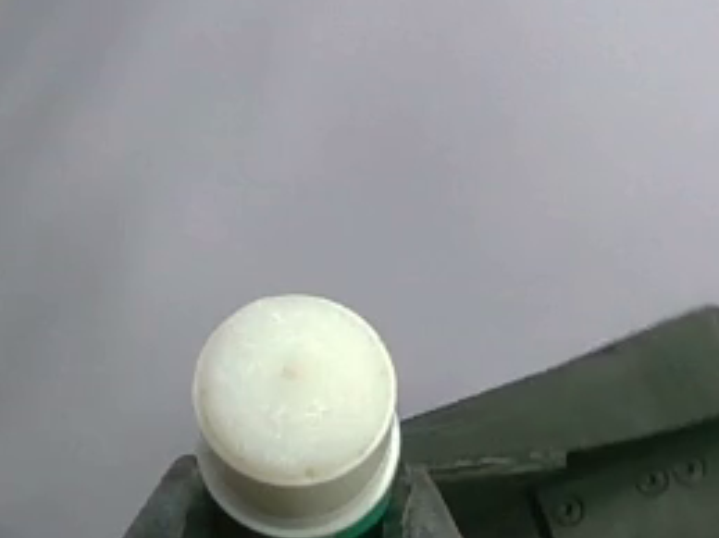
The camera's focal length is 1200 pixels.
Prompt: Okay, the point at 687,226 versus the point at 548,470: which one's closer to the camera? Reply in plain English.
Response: It's the point at 548,470.

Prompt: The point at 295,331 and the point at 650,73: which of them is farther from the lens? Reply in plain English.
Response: That's the point at 650,73.

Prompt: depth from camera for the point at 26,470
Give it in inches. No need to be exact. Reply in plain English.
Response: It's 35 inches away.

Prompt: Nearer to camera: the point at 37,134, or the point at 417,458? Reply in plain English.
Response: The point at 417,458 is nearer.

